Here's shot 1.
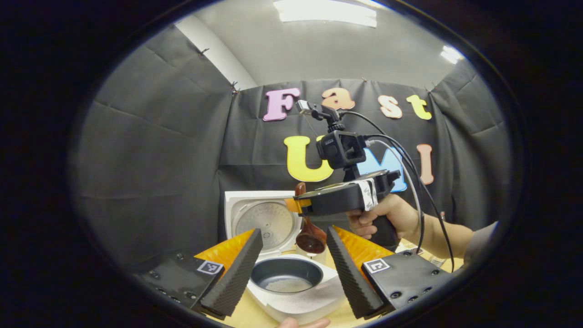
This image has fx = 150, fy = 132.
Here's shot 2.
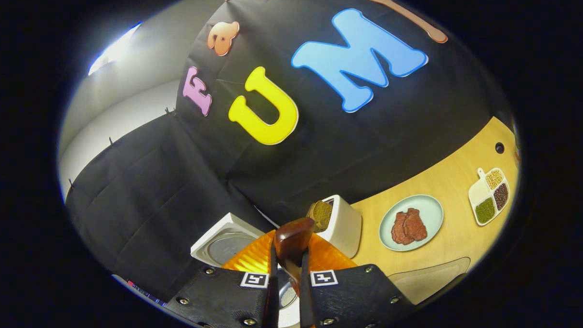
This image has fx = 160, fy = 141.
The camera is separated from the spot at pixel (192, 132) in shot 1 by 72.8 cm.
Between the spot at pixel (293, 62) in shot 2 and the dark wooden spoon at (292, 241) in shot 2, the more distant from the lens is the spot at pixel (293, 62) in shot 2.
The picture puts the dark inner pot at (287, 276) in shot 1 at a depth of 37.7 cm.
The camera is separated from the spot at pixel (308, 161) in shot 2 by 64.8 cm.
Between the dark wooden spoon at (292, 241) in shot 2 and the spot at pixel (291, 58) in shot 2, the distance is 56.1 cm.
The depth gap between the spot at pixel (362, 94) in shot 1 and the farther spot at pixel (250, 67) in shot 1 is 108.3 cm.
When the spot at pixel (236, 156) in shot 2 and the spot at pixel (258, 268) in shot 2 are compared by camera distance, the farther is the spot at pixel (236, 156) in shot 2.
